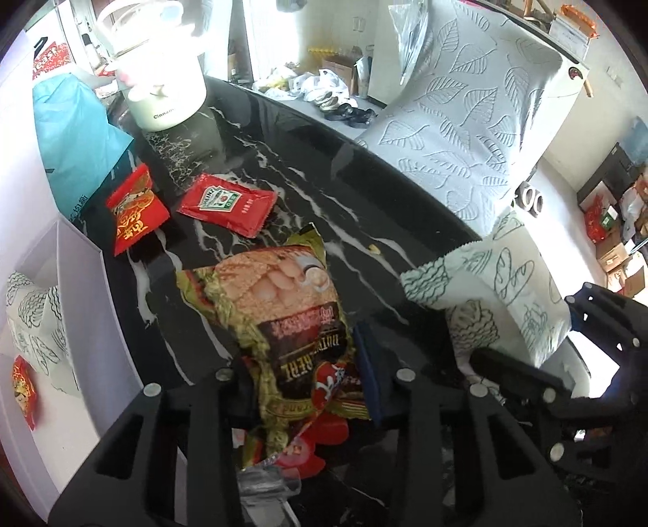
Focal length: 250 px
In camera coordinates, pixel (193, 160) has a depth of 0.199 meters.
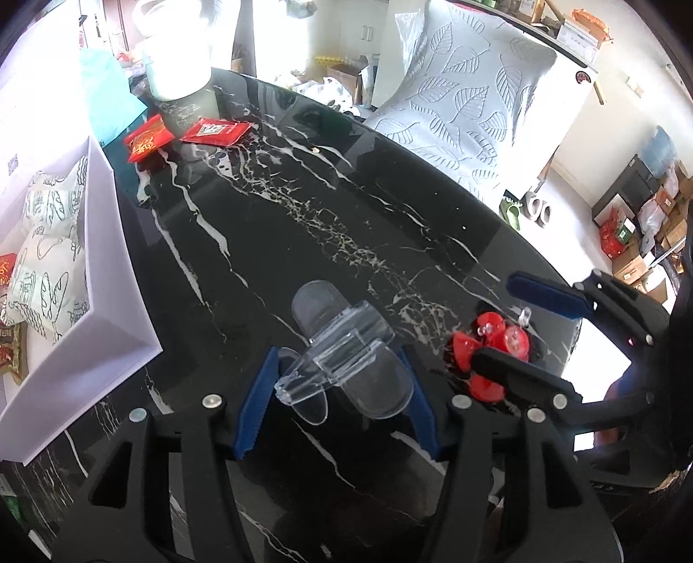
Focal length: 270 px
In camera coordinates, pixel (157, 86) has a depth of 0.233 meters.
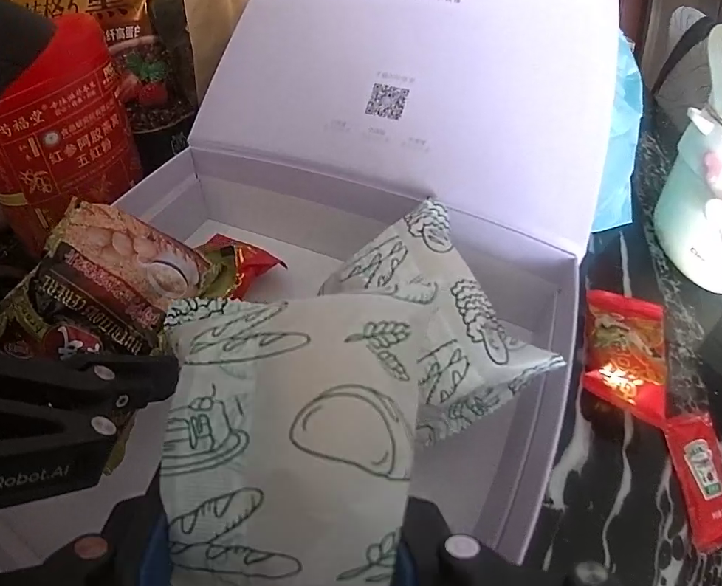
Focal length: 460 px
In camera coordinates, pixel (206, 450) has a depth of 0.083 meters.
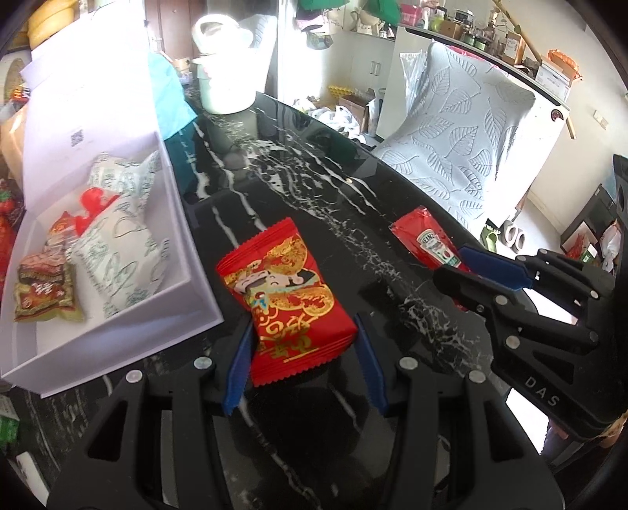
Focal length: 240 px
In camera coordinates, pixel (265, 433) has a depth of 0.116 meters.
